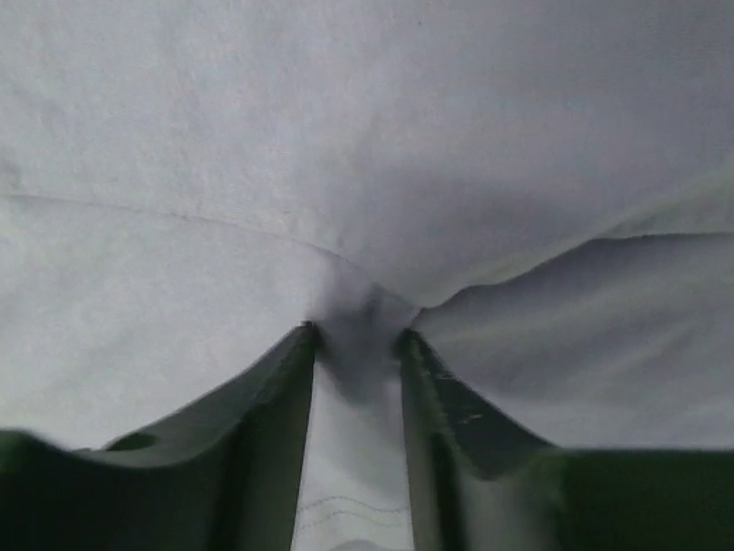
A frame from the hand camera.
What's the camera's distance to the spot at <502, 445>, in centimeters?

Looks like 7.4 cm.

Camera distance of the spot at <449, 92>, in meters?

I'd estimate 0.125 m.

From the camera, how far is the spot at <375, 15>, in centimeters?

Around 12.1 cm.

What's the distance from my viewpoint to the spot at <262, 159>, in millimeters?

Roughly 141 mm from the viewpoint.

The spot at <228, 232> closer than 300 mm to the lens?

Yes

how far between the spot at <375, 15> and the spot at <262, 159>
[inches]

1.7 in or so.

